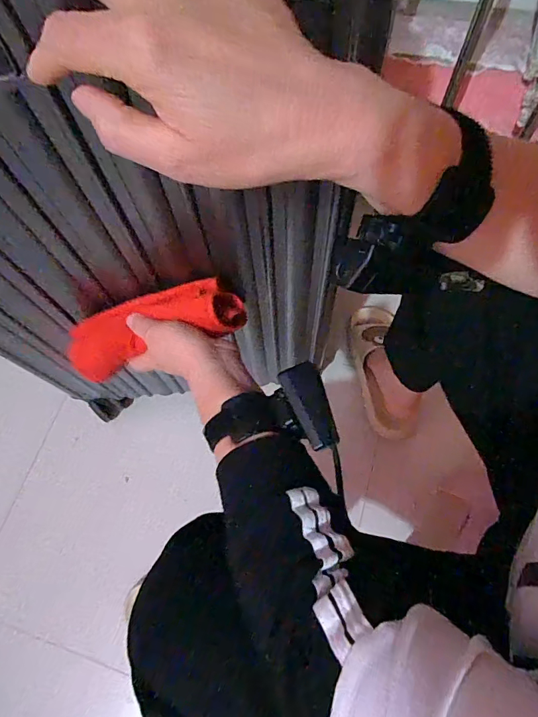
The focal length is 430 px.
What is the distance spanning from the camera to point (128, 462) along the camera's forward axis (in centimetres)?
79.0

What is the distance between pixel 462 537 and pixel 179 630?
1.465 ft

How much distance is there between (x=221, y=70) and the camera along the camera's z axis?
0.167m

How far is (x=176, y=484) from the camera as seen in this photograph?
2.543 feet

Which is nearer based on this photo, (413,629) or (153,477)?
(413,629)

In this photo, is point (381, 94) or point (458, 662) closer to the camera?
point (458, 662)

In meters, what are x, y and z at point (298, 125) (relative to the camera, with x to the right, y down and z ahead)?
(0.012, -0.098, 0.180)

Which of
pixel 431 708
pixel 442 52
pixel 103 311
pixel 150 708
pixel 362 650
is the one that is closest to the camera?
pixel 431 708

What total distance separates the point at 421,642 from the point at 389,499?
2.009ft

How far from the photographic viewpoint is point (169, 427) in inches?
31.58

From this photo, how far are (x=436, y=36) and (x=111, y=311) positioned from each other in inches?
27.24

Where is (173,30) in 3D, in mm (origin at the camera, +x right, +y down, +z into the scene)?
(-36, -123, 161)

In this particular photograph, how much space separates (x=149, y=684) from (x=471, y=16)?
962 mm

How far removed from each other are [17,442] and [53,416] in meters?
0.077

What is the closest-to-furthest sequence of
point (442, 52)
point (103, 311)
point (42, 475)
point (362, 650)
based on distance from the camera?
1. point (362, 650)
2. point (103, 311)
3. point (442, 52)
4. point (42, 475)

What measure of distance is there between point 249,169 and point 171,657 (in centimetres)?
30.9

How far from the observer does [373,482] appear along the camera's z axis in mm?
788

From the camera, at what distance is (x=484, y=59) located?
67.4cm

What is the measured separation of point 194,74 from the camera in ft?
0.544

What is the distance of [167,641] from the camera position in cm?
29.7

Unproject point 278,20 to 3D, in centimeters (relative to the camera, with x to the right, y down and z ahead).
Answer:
(0.4, -13.8, 17.6)

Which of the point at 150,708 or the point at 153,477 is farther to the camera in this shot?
the point at 153,477

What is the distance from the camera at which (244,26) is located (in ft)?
0.555
